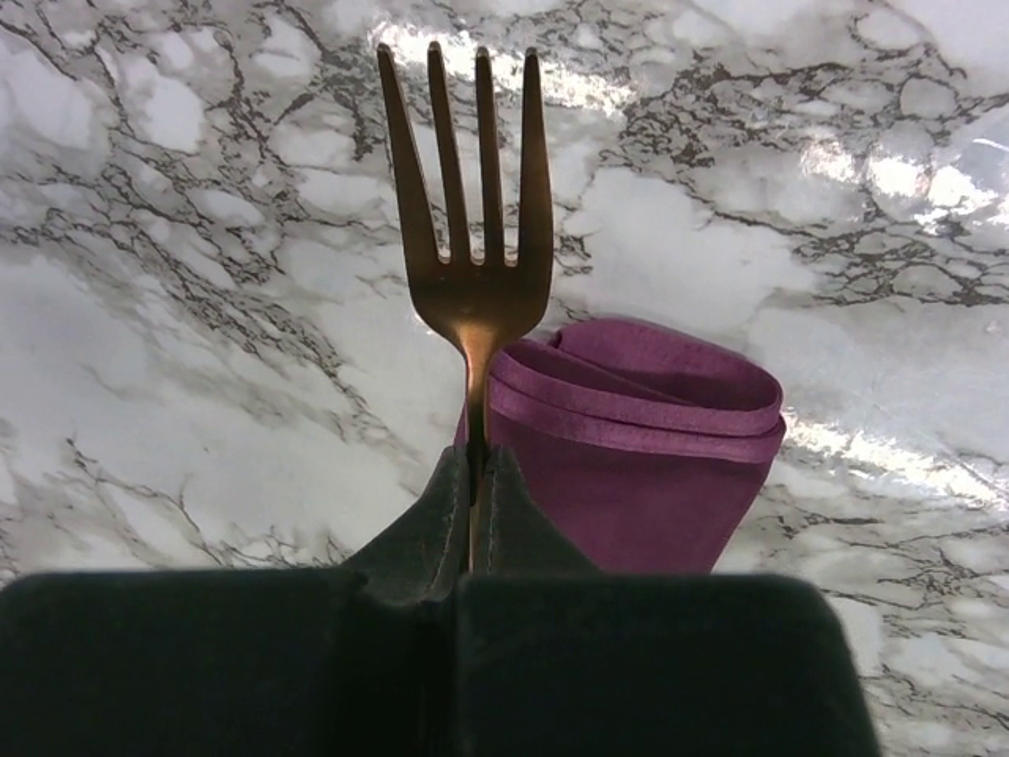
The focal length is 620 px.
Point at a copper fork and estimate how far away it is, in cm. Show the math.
Pixel: (484, 303)
Endpoints: (407, 278), (552, 259)
Apparent size = √((552 - 407)² + (278 - 259)²) = 146 px
Real size ≈ 2.7 cm
Distance from the camera = focal length × real size / apparent size = 620 × 2.7 / 146 = 11.5 cm
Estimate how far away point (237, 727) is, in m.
0.03
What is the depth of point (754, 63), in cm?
14.9
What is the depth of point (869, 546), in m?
0.19
